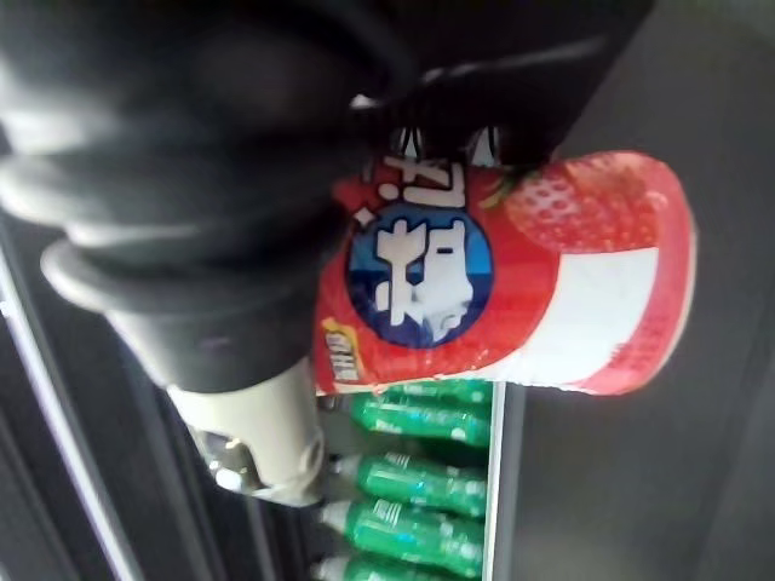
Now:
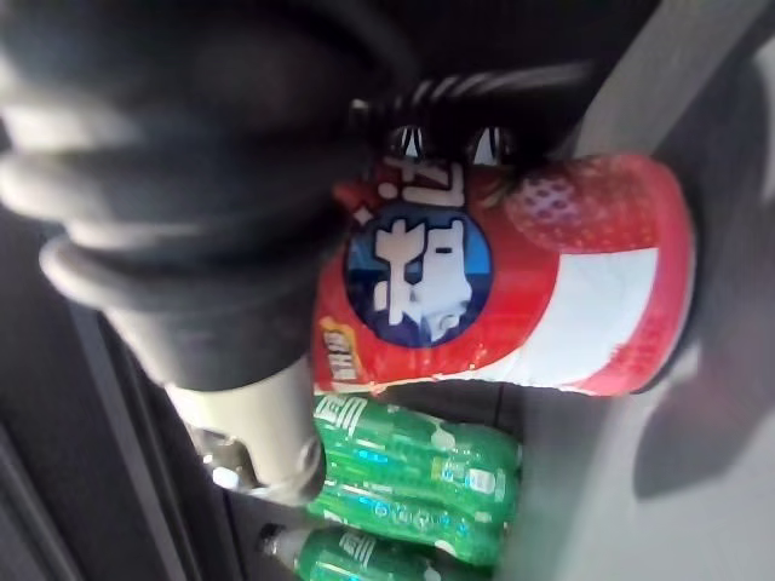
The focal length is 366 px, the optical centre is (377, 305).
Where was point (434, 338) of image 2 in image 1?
moved
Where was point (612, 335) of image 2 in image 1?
moved
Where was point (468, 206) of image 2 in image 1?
moved
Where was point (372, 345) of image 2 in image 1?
moved
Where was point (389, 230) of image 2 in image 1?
moved
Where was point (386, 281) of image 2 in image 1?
moved
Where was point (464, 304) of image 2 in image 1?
moved
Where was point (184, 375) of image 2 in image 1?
on the gripper
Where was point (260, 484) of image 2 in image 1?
on the gripper
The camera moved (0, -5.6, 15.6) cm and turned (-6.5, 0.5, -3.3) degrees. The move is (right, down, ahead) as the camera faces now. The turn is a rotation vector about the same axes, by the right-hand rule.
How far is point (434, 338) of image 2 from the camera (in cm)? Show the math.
Same point in image 1: it moved, so can't triangulate
Depth ≈ 8.4 cm
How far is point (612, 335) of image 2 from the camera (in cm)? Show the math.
Same point in image 1: it moved, so can't triangulate
Depth ≈ 8.3 cm
